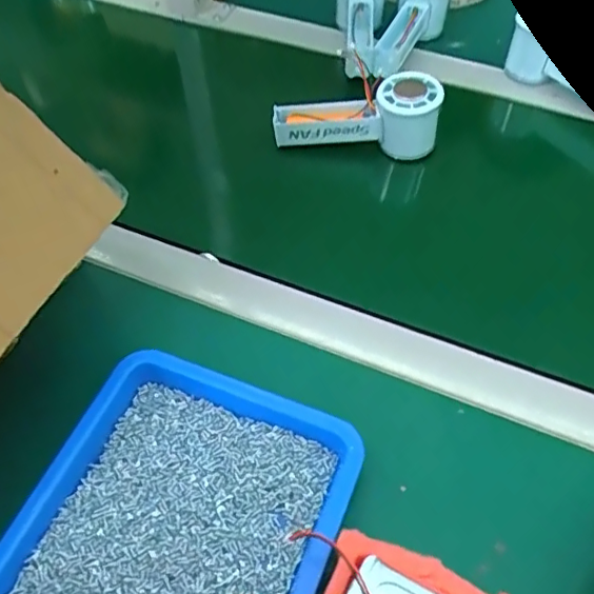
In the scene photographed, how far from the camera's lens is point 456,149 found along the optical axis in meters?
0.69

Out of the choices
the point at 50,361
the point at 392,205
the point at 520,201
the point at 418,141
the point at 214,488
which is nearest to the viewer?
the point at 214,488

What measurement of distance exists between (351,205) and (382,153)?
0.299ft

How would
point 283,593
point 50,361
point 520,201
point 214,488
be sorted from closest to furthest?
point 283,593
point 214,488
point 50,361
point 520,201

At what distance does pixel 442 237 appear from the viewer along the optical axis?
737 millimetres

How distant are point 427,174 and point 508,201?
138 millimetres

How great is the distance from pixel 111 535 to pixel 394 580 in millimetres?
168

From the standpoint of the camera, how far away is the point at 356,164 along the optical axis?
23.80 inches

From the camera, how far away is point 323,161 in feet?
2.00

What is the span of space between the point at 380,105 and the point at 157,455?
0.35 meters

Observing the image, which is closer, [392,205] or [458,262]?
[392,205]

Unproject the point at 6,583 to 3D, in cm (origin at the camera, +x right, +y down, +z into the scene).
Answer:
(-16.1, 16.0, 33.5)

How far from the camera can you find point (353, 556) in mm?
316

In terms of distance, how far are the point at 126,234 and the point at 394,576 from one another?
0.32 meters

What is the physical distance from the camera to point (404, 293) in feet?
2.50

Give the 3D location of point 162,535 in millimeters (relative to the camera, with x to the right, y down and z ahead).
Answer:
(-79, 141, 356)

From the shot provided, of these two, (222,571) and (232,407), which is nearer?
(222,571)

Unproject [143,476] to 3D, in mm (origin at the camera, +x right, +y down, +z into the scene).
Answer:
(-96, 112, 376)

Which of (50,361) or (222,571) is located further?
(50,361)

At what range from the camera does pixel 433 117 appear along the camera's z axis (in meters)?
0.54

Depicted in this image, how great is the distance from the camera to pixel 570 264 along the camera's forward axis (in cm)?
79.1

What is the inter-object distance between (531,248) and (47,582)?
2.178ft

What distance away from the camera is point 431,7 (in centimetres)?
64.9
